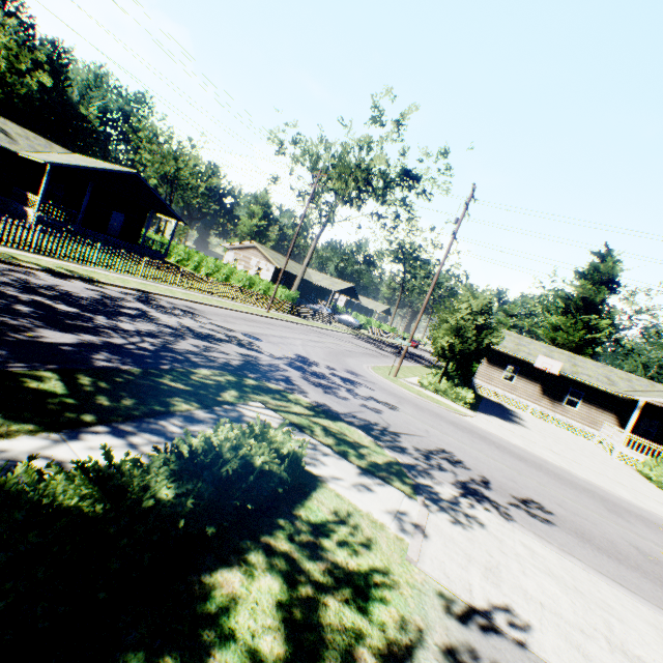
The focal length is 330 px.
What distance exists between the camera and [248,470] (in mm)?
4387

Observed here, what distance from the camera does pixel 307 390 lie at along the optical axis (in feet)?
35.8

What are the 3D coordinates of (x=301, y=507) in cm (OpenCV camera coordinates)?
(-45, 268, 505)

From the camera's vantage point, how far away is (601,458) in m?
21.3

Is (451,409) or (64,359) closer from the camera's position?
(64,359)

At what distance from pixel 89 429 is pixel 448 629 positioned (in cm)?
534

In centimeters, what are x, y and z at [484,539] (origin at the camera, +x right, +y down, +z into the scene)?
(280, 381, 608)

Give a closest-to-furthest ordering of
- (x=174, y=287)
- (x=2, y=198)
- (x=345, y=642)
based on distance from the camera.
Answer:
1. (x=345, y=642)
2. (x=174, y=287)
3. (x=2, y=198)

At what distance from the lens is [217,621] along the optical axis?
3025mm

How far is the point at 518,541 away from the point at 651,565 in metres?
4.51

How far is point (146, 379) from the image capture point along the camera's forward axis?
6.94 meters

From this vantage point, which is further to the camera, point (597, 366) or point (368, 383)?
point (597, 366)

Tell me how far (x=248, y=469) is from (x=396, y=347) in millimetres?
44313

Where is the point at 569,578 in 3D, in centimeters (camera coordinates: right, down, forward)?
(424, 441, 591)

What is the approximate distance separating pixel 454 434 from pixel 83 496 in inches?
479

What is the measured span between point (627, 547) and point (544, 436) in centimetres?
1379

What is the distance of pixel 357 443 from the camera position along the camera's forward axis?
798 cm

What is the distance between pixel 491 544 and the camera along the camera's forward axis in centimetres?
600

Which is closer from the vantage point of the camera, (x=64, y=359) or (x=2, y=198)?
(x=64, y=359)

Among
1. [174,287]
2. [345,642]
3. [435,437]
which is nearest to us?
[345,642]

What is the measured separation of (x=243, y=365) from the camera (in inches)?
428

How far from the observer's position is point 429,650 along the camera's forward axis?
3564 mm

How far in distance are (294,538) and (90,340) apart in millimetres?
7008
